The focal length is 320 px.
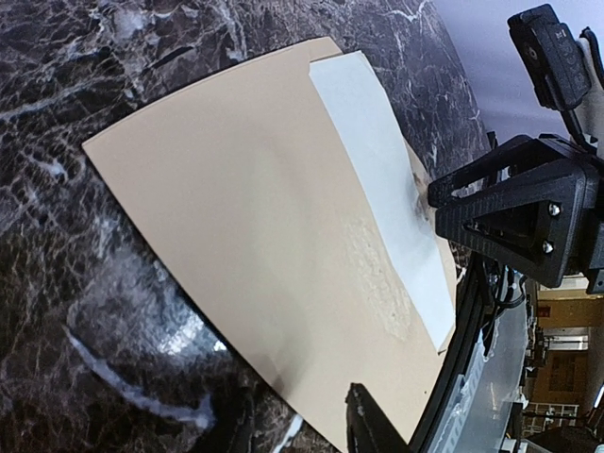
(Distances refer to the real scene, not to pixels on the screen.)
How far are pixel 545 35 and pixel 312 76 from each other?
4.59 inches

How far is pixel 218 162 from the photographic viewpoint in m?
0.095

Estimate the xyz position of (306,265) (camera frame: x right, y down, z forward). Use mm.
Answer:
(5, 14, 117)

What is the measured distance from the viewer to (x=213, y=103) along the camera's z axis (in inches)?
3.78

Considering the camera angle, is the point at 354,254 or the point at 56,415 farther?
the point at 354,254

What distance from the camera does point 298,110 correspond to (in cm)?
12.2

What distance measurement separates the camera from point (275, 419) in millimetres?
102

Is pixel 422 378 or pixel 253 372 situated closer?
pixel 253 372

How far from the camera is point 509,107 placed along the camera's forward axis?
16.27 inches

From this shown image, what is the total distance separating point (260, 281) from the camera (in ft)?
0.336

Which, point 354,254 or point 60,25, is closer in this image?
point 60,25

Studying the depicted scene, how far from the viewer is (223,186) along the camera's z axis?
0.096 meters

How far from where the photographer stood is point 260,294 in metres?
0.102

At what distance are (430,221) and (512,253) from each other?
63mm

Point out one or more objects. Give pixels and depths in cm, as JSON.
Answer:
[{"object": "envelope", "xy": [255, 226], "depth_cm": 10.3}]

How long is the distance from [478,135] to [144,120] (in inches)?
15.93

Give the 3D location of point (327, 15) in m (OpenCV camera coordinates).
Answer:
(0.019, -0.115, 0.150)

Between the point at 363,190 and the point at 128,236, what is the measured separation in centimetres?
10.4
